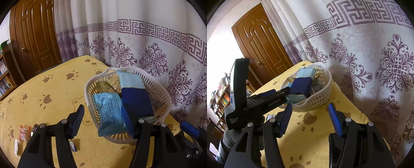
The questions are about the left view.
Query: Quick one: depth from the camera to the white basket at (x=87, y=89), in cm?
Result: 17 cm
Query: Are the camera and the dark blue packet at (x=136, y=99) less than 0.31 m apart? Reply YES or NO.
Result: YES
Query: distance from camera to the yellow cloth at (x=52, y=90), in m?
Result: 0.26 m
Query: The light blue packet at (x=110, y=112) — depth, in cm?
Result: 12 cm
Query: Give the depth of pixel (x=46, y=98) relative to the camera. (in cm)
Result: 24 cm
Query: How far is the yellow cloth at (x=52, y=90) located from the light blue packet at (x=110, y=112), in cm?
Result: 25 cm
